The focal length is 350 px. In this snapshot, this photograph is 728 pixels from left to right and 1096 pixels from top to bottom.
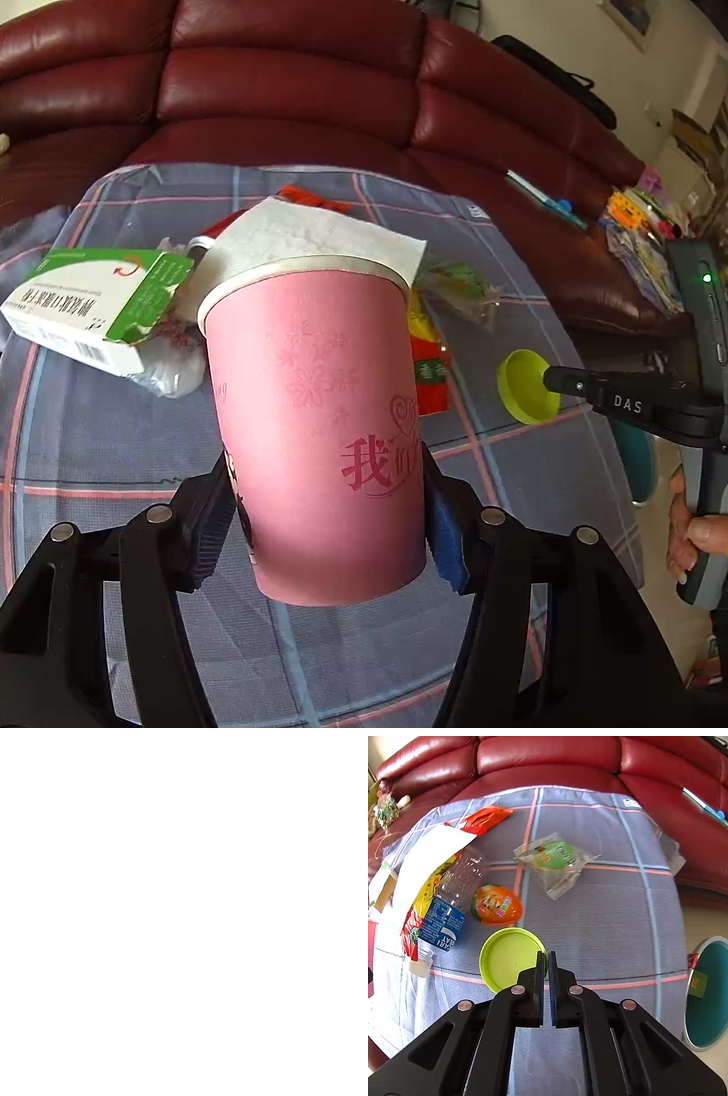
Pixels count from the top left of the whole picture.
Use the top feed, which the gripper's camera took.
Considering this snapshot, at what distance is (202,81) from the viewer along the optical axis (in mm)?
580

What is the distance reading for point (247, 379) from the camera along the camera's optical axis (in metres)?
0.082

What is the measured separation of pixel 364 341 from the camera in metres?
0.087

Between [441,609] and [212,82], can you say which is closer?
[441,609]

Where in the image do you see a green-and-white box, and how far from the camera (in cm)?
(94, 309), 15.8 cm

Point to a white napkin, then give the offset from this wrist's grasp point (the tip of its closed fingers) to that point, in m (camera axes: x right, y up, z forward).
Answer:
(317, 235), offset (-0.016, 0.126, 0.099)

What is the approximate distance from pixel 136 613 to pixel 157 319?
16.4cm

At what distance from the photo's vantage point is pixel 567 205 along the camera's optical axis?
44.04 inches

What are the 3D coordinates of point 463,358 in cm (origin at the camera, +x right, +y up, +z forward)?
(9.3, 0.5, 31.3)

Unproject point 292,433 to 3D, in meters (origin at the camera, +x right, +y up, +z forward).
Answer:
(-0.017, -0.017, 0.080)

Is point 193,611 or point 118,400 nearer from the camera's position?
point 193,611

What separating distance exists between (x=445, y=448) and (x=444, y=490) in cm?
16.7

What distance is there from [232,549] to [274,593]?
0.109 meters

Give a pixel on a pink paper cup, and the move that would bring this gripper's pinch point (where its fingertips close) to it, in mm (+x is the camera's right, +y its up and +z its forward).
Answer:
(317, 415), offset (4, 23, -49)

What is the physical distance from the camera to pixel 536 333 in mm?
378

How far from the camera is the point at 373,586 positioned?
0.256 feet

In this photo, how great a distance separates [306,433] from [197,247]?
20.7 centimetres

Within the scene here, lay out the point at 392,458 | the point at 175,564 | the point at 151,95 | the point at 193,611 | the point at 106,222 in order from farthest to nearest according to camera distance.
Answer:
the point at 151,95 → the point at 106,222 → the point at 193,611 → the point at 392,458 → the point at 175,564

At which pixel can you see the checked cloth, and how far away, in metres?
(109, 425), 0.178 metres

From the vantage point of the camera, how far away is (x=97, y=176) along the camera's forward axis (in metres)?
0.390

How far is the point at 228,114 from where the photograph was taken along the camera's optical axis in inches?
25.64
